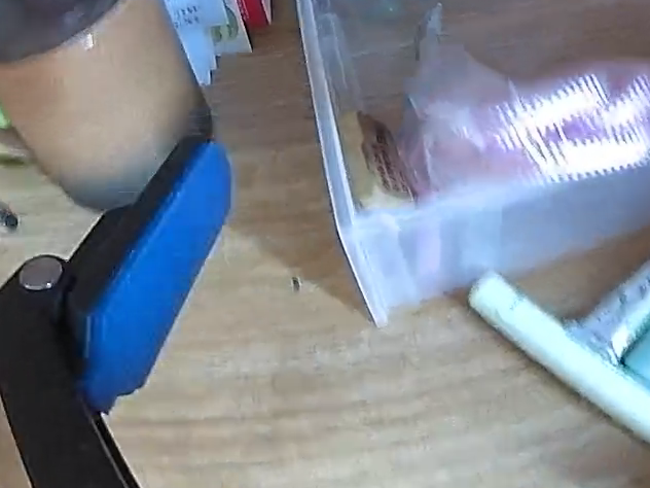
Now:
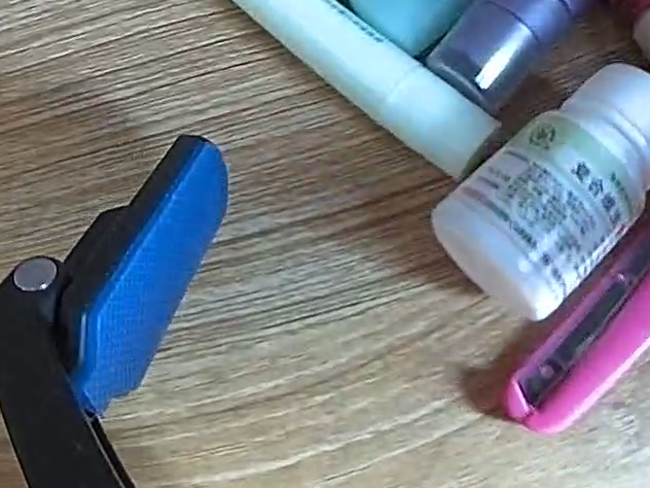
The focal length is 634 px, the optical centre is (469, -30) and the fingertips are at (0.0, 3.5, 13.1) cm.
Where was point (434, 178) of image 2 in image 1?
out of view
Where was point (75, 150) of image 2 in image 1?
[421, 462]
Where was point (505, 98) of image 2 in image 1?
out of view
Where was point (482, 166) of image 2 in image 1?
out of view
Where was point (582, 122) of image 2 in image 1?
out of view
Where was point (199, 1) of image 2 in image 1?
[504, 355]
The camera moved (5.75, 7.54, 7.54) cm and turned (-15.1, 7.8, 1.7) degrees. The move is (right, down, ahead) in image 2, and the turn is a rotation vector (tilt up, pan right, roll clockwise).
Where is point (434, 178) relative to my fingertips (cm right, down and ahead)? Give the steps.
In image 1: out of view, so can't triangulate
Depth ≈ 13.2 cm
Right of the camera ≈ -0.8 cm
Down from the camera ≈ 4.5 cm
Offset = (right, down, depth) - fingertips = (-0.8, 4.5, 13.2) - (0.0, 3.5, 13.1) = (-0.8, 1.0, 0.1) cm
Would the fingertips close on that exact spot? maybe
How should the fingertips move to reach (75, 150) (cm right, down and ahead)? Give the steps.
In image 1: (421, 462)
Lens distortion: too large to triangulate
Depth ≈ 12.6 cm
Right of the camera ≈ -9.4 cm
Down from the camera ≈ 4.3 cm
Offset = (right, down, depth) - fingertips = (-9.4, 4.3, 12.6) - (0.0, 3.5, 13.1) = (-9.4, 0.8, -0.5) cm
Would the fingertips close on that exact spot? no
